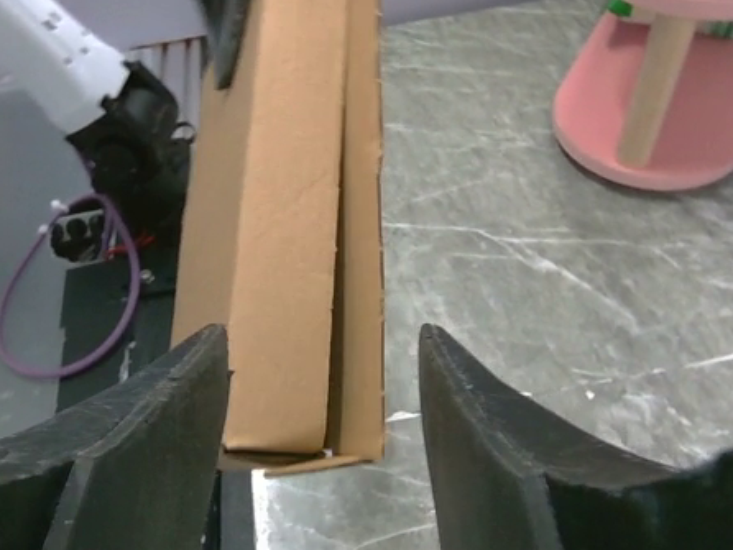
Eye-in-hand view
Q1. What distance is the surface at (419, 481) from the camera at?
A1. 45cm

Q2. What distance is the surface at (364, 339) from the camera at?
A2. 18cm

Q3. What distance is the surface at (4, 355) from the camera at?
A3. 53cm

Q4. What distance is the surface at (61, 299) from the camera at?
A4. 57cm

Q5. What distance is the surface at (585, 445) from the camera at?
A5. 8cm

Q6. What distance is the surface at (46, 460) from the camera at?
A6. 7cm

